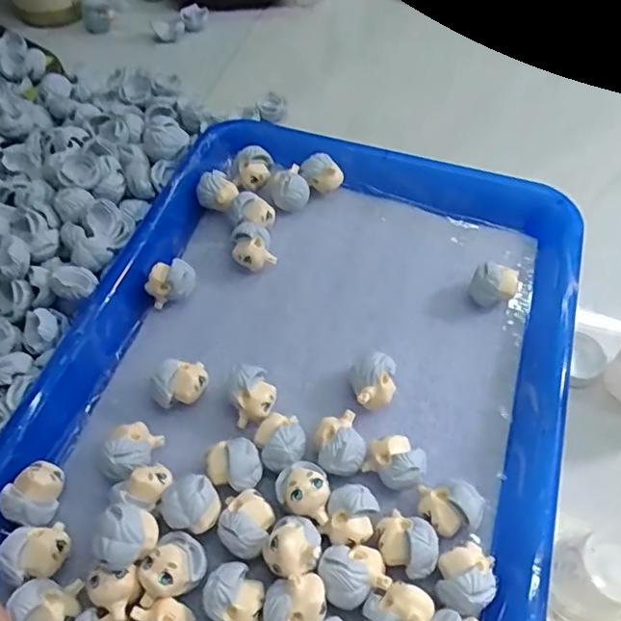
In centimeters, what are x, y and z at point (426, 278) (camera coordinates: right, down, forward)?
(7.0, -1.9, 33.3)

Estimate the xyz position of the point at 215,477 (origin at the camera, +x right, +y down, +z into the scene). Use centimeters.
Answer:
(-4.3, 7.6, 25.2)

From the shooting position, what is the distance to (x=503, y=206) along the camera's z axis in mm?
359

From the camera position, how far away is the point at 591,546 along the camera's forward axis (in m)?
0.218

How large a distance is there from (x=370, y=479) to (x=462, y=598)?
0.064 m

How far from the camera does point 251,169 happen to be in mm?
362

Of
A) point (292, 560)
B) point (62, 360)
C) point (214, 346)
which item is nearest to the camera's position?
point (292, 560)

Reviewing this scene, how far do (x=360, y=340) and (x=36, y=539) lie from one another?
182 mm

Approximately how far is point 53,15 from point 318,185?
329 mm

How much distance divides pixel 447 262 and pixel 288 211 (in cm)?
10.7

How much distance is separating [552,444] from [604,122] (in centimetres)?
27.4

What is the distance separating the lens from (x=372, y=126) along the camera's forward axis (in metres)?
0.424

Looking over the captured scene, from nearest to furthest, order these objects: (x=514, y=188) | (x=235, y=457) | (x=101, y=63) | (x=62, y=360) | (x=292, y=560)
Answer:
1. (x=292, y=560)
2. (x=235, y=457)
3. (x=62, y=360)
4. (x=514, y=188)
5. (x=101, y=63)

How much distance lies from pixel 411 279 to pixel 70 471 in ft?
0.694

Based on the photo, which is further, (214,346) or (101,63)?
(101,63)

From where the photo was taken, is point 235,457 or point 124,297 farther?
point 124,297

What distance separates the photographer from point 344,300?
325mm

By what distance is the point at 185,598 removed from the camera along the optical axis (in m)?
0.237

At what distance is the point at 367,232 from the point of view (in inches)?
14.03

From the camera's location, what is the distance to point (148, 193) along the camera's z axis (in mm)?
353

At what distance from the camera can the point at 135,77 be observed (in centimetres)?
44.2

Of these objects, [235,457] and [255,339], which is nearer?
[235,457]

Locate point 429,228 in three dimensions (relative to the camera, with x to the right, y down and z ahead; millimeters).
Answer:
(76, -52, 355)
